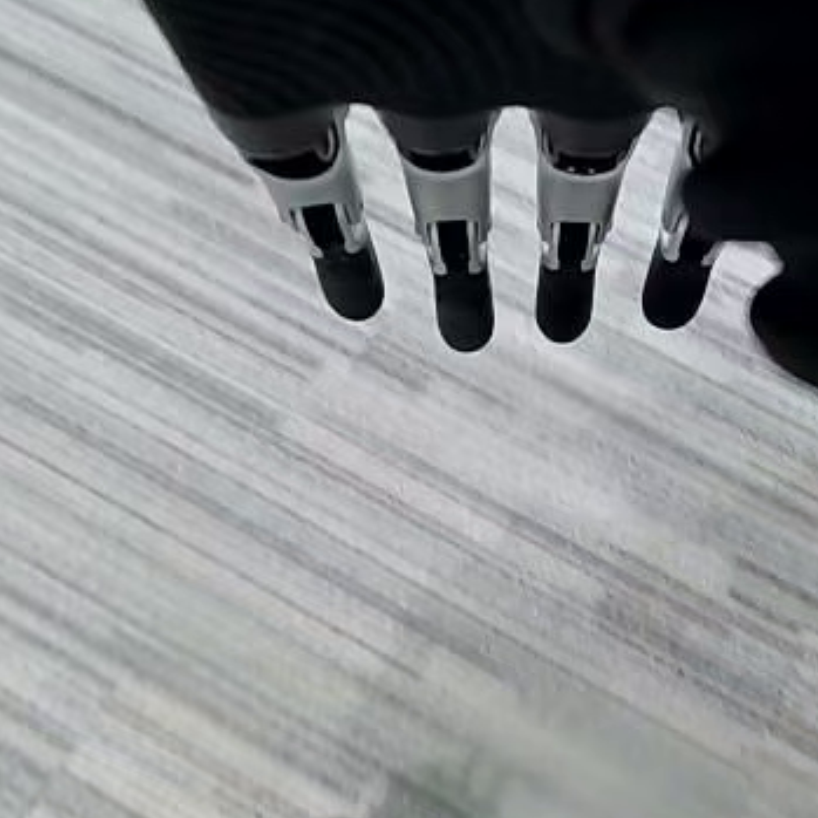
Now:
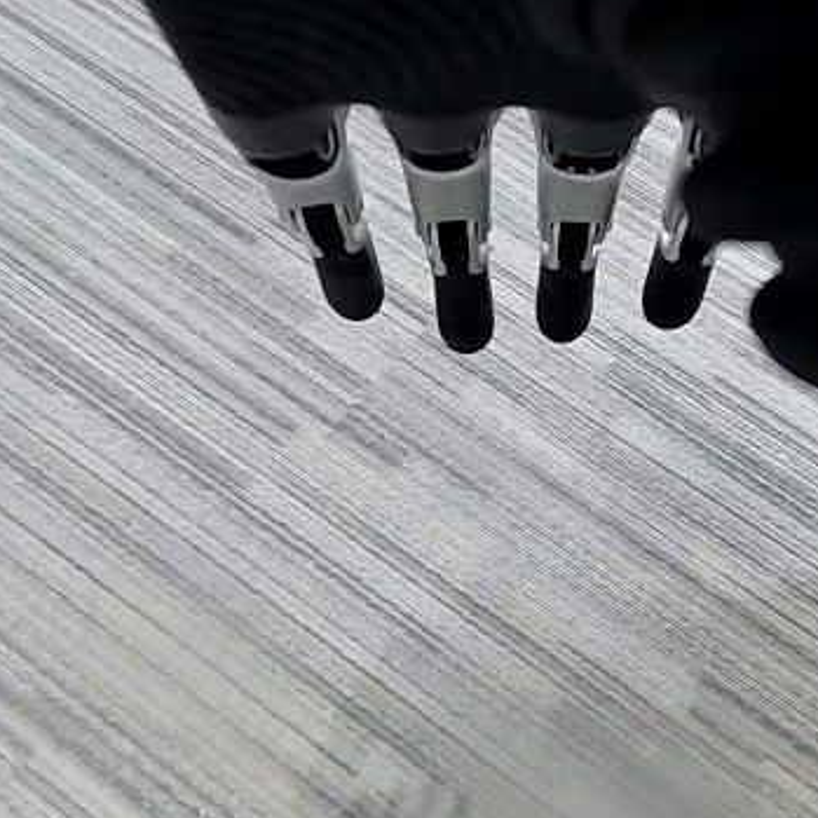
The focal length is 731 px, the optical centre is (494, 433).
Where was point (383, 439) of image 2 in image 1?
[405, 366]
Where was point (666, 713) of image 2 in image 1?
[707, 596]
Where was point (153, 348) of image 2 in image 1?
[171, 299]
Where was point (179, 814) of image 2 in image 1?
[262, 728]
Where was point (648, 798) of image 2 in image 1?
[696, 674]
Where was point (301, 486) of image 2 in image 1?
[333, 418]
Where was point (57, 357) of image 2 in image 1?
[80, 317]
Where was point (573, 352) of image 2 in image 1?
hidden
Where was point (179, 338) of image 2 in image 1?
[195, 287]
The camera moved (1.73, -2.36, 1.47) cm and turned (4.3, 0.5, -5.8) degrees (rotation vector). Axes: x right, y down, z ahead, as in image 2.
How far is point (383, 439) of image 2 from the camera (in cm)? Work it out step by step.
In image 1: (405, 366)
Lens distortion: small
With the camera's turn undone = (405, 366) rotated by (-4.3, -0.5, 5.8) degrees = (403, 412)
Parallax in y = 412 - 439 = -27 px
Pixels from centre = 412 - 433 = -21 px
Depth = (focal length * move down - pixels from centre * move ahead) / parallax = (731 * (-2.36) - (-21) * 1.47) / (-27) = (-1725.16 - (-30.87)) / (-27) = -1694.29 / (-27) = 62.8 cm
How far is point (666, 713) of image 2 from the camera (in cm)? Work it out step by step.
In image 1: (707, 596)
Lens distortion: small
With the camera's turn undone = (707, 596) rotated by (-4.3, -0.5, 5.8) degrees = (684, 675)
Parallax in y = 675 - 713 = -38 px
Pixels from centre = 675 - 433 = 242 px
Depth = (focal length * move down - pixels from centre * move ahead) / parallax = (731 * (-2.36) - 242 * 1.47) / (-38) = (-1725.16 - 355.74) / (-38) = -2080.9 / (-38) = 54.8 cm
